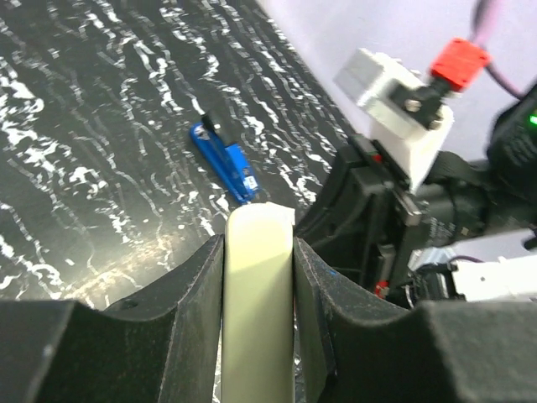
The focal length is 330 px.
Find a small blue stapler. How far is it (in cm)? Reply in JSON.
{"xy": [225, 161], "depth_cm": 51.3}
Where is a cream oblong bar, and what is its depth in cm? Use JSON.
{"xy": [258, 302], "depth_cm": 12.4}
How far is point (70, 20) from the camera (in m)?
0.506
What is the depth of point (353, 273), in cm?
23.5
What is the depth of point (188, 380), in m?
0.076
